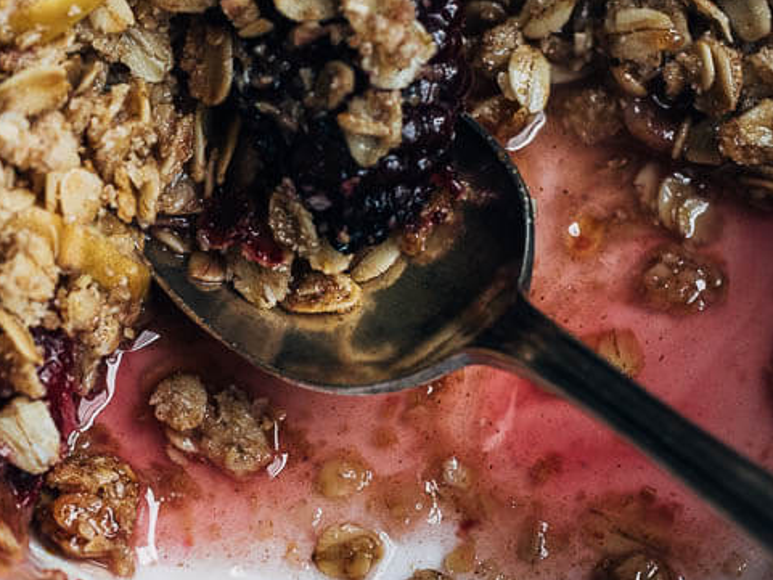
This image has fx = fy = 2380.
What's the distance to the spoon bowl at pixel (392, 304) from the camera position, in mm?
About 252 mm.
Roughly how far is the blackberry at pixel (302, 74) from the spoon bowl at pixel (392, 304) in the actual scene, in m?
About 0.030 m.
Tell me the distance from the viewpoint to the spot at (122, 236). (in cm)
About 24.8 cm.
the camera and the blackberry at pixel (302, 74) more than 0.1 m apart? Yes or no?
Yes.
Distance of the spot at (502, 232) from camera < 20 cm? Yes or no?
No.
